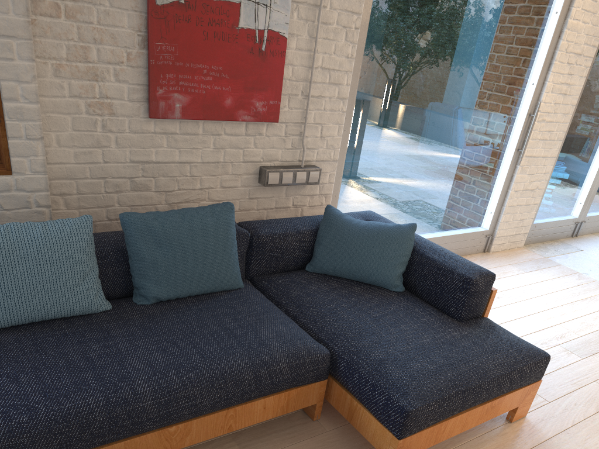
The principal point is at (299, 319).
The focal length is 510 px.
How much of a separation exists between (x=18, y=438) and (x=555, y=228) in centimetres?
535

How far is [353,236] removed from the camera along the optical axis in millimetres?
2792

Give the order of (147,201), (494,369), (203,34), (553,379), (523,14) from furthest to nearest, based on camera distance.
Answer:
1. (523,14)
2. (553,379)
3. (147,201)
4. (203,34)
5. (494,369)

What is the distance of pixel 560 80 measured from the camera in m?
4.17

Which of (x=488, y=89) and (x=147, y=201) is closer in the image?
(x=147, y=201)

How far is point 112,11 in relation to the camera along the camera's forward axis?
2226mm

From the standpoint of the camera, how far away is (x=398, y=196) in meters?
3.91

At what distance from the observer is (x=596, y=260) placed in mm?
5056

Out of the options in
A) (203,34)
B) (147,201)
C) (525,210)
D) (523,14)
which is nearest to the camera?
(203,34)

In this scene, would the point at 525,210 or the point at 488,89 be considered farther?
the point at 525,210

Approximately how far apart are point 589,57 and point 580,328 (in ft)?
7.72

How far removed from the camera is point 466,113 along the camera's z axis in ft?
12.8

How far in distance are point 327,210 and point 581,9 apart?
2.83 meters

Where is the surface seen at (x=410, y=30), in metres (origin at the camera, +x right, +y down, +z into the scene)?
(0.71, -1.84, 3.25)

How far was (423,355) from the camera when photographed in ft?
7.36

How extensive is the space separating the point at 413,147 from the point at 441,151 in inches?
12.8

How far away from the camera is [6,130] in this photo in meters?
2.07

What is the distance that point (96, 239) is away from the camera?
2286 millimetres

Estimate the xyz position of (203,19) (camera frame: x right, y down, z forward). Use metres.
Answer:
(-0.45, -1.42, 2.41)

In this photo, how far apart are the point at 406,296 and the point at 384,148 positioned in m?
1.37

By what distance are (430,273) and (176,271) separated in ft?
4.34

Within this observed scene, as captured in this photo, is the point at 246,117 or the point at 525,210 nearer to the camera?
the point at 246,117

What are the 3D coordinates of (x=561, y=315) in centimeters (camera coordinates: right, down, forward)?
(196, -3, 380)
